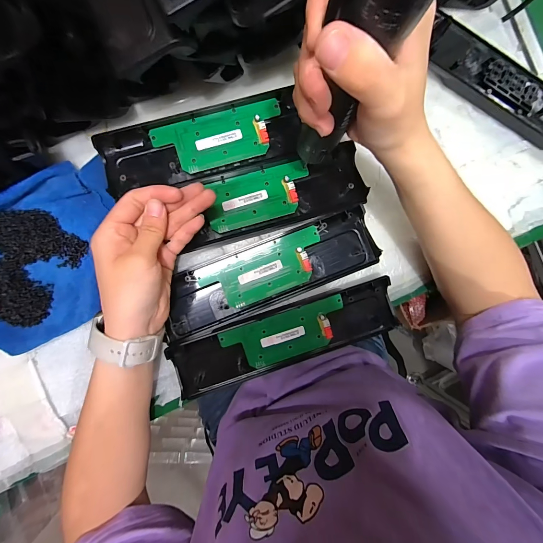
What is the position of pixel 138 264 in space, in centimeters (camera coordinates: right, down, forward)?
(-10.3, -0.5, 22.5)

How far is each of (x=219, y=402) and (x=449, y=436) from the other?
1.214 feet

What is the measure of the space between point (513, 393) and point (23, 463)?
46.9cm

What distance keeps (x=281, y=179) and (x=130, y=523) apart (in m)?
0.366

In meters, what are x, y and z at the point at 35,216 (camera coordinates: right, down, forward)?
(-0.242, -0.056, 0.298)

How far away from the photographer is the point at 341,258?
1.062ft

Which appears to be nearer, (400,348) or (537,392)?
(537,392)

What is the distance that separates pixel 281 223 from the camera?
0.320 m

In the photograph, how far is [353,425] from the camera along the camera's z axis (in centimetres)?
25.9

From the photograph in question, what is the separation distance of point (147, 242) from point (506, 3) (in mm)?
491

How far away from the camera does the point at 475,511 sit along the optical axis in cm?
18.3

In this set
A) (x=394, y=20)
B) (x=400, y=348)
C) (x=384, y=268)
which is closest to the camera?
(x=394, y=20)

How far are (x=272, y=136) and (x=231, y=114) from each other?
4.9 centimetres

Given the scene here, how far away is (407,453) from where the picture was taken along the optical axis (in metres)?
0.222

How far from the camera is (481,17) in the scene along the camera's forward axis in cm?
33.5

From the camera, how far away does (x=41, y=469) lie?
311mm

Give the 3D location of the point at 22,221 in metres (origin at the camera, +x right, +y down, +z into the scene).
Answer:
(-0.253, -0.051, 0.295)

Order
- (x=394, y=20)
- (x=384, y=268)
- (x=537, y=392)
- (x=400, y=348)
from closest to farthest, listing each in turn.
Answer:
(x=394, y=20)
(x=537, y=392)
(x=384, y=268)
(x=400, y=348)

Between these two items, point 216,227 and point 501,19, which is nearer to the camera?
point 216,227

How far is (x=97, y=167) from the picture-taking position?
301mm

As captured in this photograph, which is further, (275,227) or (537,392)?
(275,227)

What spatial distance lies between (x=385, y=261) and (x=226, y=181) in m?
0.199

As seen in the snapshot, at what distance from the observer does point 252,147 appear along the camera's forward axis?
310 mm
